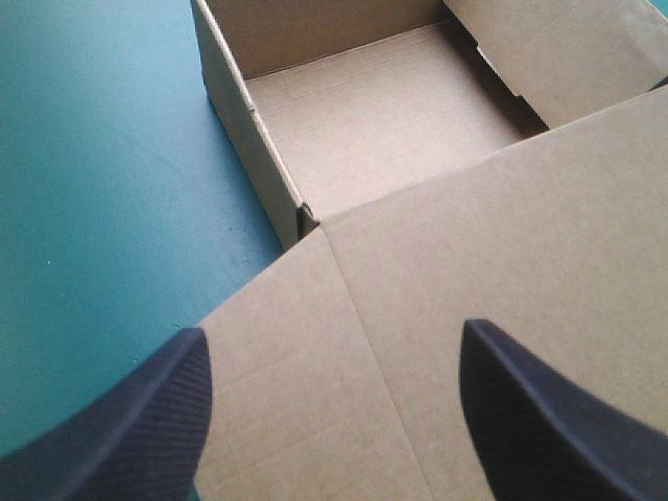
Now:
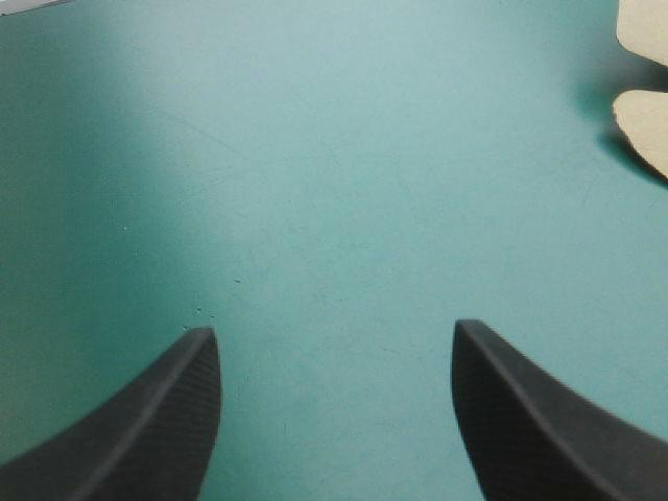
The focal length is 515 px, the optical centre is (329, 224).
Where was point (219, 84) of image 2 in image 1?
[150, 84]
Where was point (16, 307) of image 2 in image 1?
out of view
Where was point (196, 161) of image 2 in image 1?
[128, 185]
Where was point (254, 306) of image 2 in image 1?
hidden
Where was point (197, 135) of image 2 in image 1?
[127, 151]
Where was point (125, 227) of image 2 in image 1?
[51, 268]
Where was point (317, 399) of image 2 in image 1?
hidden
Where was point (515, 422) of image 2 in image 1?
on the gripper
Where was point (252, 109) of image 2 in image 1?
[188, 118]
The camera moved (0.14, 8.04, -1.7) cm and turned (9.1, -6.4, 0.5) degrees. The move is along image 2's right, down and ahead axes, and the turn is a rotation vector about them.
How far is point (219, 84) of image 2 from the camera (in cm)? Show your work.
Match in image 1: (150, 84)
Lens distortion: small
Corrected for the turn = (150, 84) rotated by (-9.1, 6.4, -0.5) degrees = (216, 173)
Parallax in y = 173 − 84 = 89 px
Pixels from centre = 173 − 224 = -51 px
Depth = (focal length × move down − pixels from centre × move ahead) / parallax = (515 × 8.04 − (-51) × (-1.7)) / 89 = (4140.6 − 86.7) / 89 = 4053.9 / 89 = 45.5 cm
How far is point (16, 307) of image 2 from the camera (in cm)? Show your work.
Match in image 1: out of view, so can't triangulate
Estimated depth ≈ 31.5 cm
